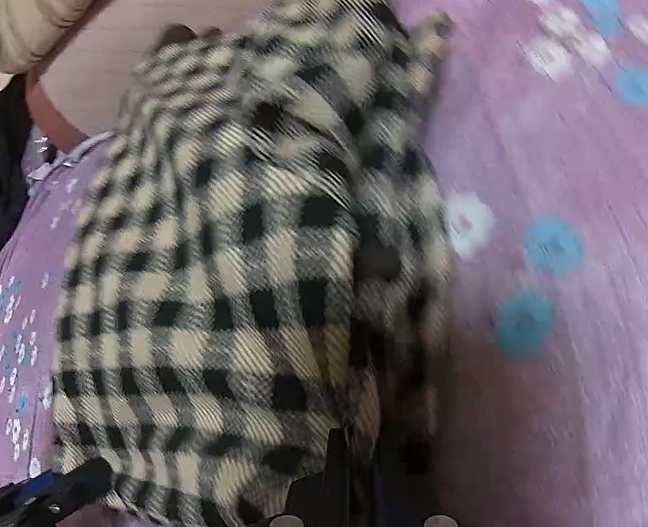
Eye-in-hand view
Work out how far the spot at (540, 385) is from the camera's viewpoint. Report lengths in millimetres. Digits only.
107
At what distance from the camera does the spot at (595, 303) appear? Report lengths in millimetres. Digits only.
108
Tell me the distance from the camera to the spot at (79, 32). Report lengths in millimetres. Digits only.
496
